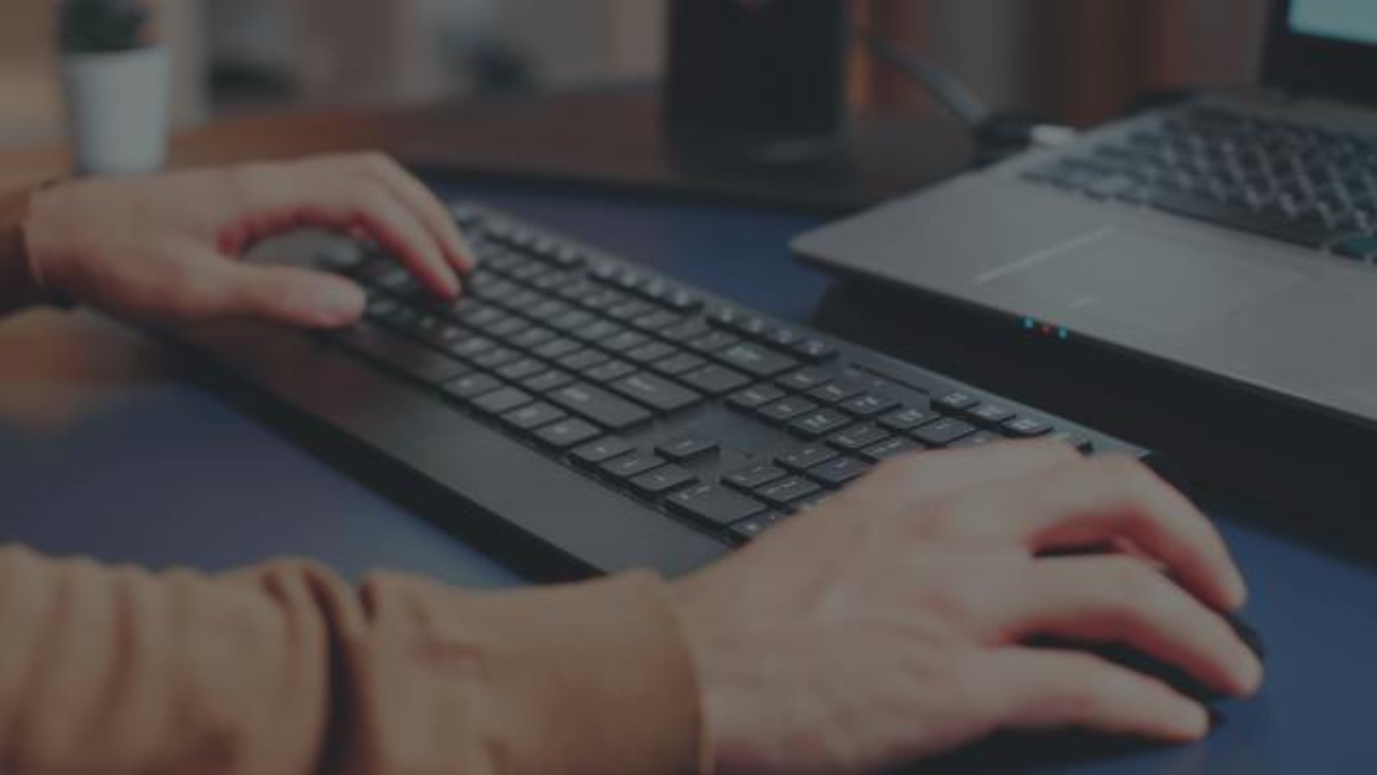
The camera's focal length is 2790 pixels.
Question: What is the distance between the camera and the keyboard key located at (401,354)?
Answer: about 110.7 cm

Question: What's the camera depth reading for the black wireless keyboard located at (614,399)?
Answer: about 103.0 cm

